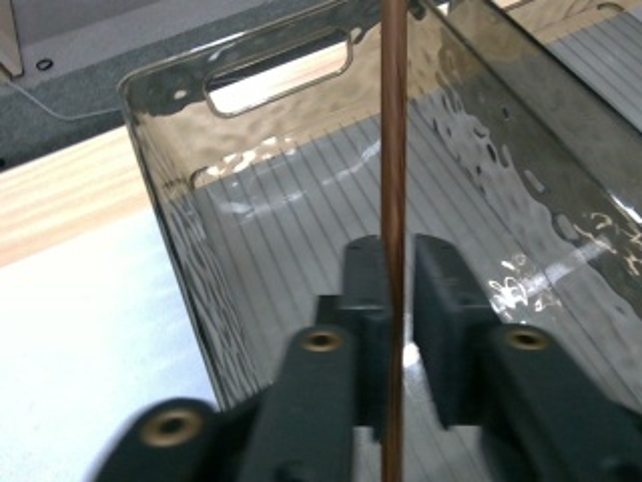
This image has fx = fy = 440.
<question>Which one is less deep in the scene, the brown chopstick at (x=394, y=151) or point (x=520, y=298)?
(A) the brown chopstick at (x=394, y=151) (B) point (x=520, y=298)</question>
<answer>A</answer>
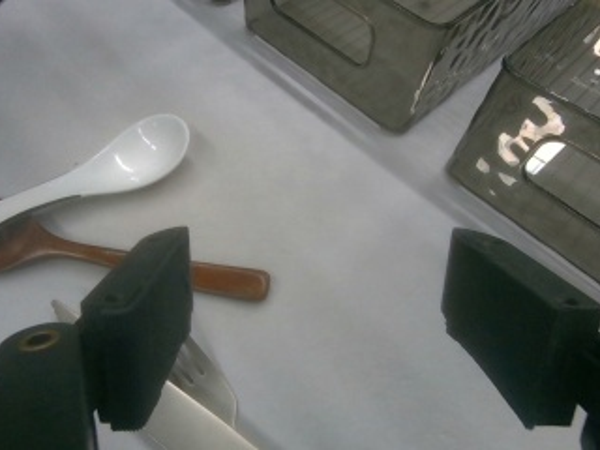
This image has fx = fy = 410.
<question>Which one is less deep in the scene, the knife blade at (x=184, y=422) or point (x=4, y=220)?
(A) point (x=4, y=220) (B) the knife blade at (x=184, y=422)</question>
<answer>B</answer>
